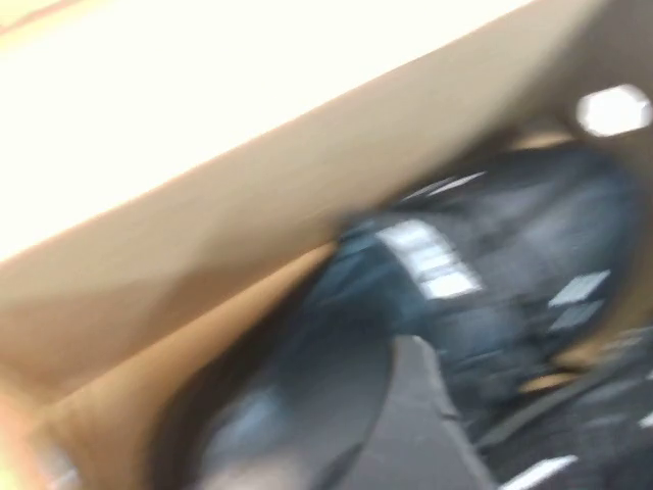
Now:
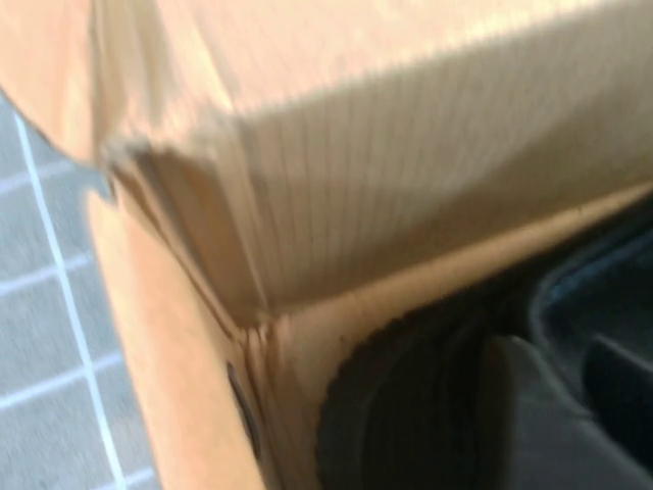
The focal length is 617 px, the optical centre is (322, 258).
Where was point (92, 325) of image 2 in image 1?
out of view
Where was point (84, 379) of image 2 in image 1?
out of view
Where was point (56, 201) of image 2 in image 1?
out of view
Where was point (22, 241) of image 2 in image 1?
out of view
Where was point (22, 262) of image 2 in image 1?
out of view
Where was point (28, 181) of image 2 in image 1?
out of view
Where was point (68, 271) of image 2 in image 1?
out of view
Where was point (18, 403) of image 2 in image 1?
out of view
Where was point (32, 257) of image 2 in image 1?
out of view
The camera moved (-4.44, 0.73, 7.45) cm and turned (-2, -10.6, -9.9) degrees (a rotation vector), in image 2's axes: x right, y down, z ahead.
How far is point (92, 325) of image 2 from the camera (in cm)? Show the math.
Match in image 1: out of view, so can't triangulate
Estimated depth ≈ 22.3 cm
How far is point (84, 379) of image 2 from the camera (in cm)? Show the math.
Match in image 1: out of view, so can't triangulate
Estimated depth ≈ 21.6 cm
